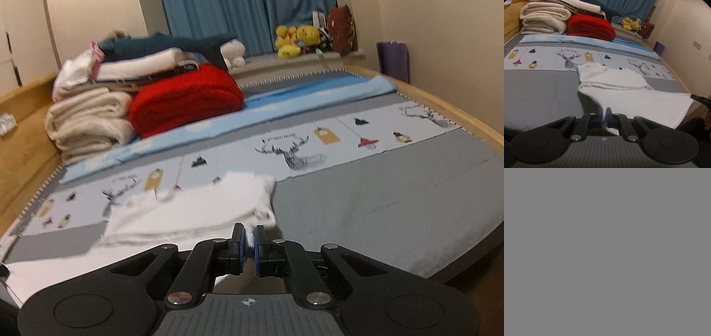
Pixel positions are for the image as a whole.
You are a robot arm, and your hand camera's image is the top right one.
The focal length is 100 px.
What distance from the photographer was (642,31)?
5.340 ft

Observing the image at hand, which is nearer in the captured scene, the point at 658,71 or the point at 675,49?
the point at 658,71

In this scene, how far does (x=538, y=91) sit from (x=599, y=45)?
2.421ft

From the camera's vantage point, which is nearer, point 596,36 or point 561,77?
point 561,77

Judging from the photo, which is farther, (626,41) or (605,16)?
(626,41)

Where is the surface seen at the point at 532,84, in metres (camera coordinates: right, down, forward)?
(-0.355, -0.005, 0.381)

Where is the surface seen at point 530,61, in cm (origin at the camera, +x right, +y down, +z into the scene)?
(-47.4, -15.8, 47.8)

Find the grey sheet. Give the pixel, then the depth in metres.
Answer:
[536,88], 0.379 metres

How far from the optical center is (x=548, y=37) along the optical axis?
73.7 centimetres

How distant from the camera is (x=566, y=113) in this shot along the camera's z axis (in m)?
0.359

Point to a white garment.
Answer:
[640,101]

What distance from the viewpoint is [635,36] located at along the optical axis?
1634 mm

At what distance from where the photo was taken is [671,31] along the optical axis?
4.298 ft

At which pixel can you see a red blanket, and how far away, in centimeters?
(590, 28), 90.8 centimeters

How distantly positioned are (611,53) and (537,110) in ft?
2.503

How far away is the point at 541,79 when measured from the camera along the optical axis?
1.384 feet

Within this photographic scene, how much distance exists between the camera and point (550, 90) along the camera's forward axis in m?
0.403

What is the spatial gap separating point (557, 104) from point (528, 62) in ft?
1.212

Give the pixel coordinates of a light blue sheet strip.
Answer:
(594, 43)

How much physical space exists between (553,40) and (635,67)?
79.6 centimetres

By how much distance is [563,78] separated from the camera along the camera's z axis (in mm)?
480
